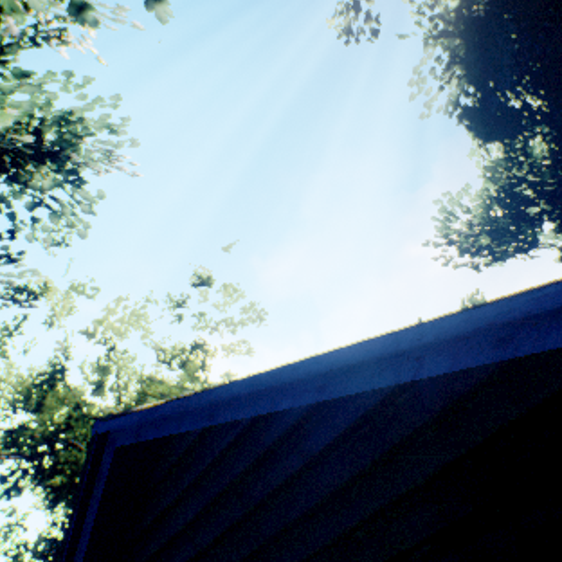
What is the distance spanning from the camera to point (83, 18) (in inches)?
262

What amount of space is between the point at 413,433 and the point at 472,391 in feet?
1.54

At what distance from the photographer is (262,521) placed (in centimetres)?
420

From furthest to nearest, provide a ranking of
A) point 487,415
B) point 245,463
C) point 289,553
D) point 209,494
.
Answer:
point 209,494
point 245,463
point 289,553
point 487,415

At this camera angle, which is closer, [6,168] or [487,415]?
[487,415]

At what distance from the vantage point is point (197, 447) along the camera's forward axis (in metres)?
4.82

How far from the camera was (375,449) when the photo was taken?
3278 mm

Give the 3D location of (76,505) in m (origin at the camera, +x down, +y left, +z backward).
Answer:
(1.75, 1.56, -5.13)

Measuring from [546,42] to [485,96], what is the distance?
2445 millimetres

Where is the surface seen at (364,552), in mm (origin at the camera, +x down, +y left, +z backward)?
(1516, -503, -3427)

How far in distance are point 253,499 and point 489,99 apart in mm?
14970

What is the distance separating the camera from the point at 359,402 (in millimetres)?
3343

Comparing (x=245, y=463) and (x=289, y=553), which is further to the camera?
(x=245, y=463)

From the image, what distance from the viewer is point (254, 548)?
169 inches

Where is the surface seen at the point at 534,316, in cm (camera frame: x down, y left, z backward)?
(12, -87, -188)

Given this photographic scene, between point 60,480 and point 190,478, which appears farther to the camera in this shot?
point 60,480

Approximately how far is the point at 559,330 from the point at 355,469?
1894 mm

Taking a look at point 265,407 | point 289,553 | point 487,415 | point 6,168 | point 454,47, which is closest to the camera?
point 487,415

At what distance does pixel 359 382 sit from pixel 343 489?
1.21m

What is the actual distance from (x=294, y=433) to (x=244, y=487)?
0.77 m

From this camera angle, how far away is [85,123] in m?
24.4

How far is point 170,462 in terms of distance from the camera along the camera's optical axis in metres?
5.18

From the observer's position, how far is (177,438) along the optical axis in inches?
199
